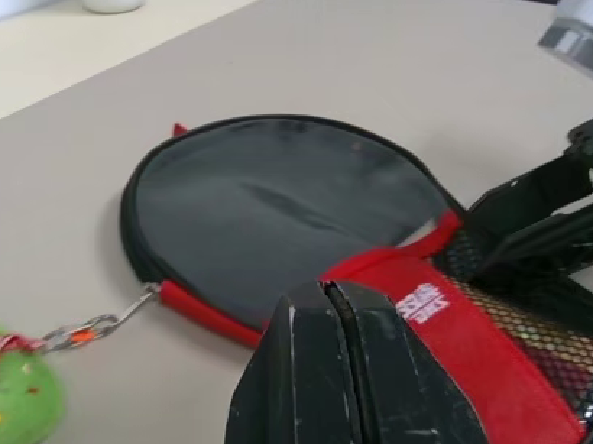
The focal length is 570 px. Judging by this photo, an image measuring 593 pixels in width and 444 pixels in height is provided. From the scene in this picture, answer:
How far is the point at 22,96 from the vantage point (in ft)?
1.491

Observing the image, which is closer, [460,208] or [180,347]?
[180,347]

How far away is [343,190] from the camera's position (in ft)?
1.115

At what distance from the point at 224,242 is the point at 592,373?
0.584 ft

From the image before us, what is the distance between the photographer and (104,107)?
1.427 ft

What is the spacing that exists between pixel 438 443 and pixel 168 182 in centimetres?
29.4

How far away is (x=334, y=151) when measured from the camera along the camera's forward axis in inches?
14.72

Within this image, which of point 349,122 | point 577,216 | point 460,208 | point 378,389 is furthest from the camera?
point 349,122

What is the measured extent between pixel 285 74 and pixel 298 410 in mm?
445

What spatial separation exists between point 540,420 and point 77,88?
41.5 cm

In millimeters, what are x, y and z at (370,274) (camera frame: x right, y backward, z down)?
(34, -261, 24)

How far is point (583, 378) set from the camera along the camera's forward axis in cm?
22.4

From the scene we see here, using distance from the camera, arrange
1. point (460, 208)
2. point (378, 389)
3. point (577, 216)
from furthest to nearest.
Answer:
point (460, 208), point (577, 216), point (378, 389)

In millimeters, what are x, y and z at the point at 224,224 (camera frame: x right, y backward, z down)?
(-39, -309, 2)

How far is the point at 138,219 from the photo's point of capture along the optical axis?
0.310m

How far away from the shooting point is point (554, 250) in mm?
252

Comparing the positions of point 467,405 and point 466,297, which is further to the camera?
point 466,297

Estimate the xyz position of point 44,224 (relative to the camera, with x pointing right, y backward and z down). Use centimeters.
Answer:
(-14.4, -32.0, 0.2)

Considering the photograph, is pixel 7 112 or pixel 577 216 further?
pixel 7 112

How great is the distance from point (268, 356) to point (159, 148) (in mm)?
307

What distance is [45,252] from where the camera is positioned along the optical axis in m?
0.301

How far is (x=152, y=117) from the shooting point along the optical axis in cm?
42.1
